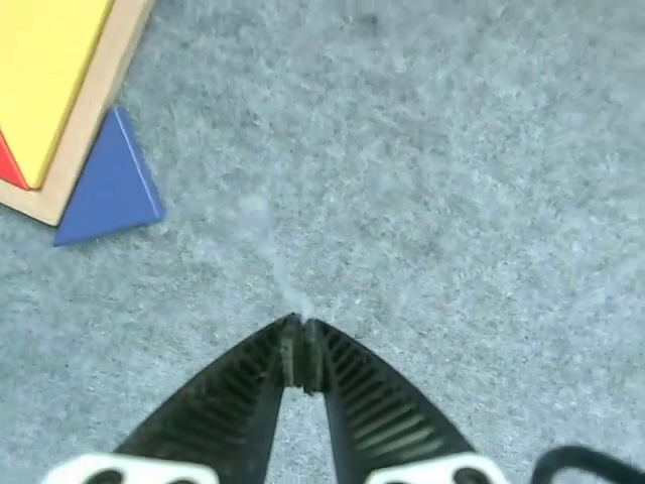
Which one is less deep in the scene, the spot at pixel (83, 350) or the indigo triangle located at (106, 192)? indigo triangle located at (106, 192)
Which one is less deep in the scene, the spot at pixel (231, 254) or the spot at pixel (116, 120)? spot at pixel (116, 120)
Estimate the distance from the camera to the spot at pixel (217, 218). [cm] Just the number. 19.7
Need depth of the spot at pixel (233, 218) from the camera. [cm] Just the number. 19.7
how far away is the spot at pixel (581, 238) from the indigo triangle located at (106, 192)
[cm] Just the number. 20.5
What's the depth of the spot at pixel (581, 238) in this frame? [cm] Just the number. 20.7
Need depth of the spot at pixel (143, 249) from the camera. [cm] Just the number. 19.9
